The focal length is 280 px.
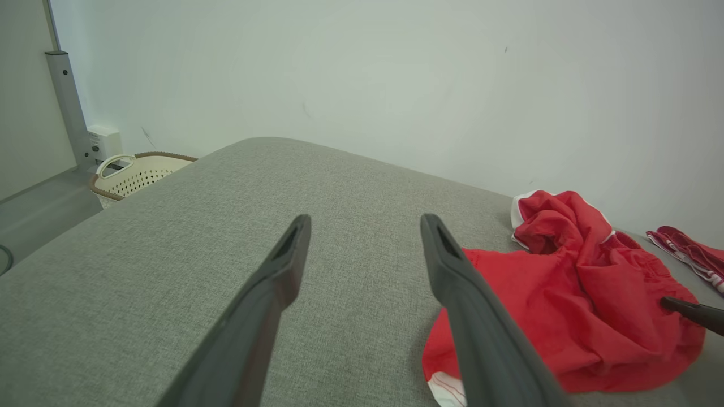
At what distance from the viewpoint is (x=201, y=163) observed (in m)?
0.38

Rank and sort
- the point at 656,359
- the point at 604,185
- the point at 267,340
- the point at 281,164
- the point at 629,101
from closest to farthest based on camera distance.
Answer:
1. the point at 267,340
2. the point at 656,359
3. the point at 281,164
4. the point at 629,101
5. the point at 604,185

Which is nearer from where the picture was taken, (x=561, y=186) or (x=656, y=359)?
(x=656, y=359)

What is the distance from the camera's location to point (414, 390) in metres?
0.18

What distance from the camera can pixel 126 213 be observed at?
0.27 meters

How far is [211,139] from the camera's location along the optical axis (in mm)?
707

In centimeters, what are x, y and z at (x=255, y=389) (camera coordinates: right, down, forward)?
(-2.4, 4.5, 6.2)

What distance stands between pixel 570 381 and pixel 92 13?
1.07 metres

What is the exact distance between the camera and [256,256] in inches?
9.46

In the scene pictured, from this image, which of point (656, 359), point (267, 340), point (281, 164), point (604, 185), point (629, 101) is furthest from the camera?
point (604, 185)

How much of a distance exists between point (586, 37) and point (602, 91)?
0.360 ft

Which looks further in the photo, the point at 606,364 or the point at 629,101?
the point at 629,101

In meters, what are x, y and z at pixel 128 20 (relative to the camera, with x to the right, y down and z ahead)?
(-0.537, -0.406, 0.619)

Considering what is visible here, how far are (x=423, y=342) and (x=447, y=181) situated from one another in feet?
1.02

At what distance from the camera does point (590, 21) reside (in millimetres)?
486

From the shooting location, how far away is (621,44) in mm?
490

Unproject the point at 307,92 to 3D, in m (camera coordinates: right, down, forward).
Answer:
(-0.114, -0.228, 0.625)

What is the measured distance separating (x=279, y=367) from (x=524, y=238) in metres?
0.28

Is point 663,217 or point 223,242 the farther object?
point 663,217

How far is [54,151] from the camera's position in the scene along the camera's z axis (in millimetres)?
653

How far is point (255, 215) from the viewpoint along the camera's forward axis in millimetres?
285

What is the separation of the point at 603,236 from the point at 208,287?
14.08 inches

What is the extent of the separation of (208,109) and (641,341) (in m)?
0.82
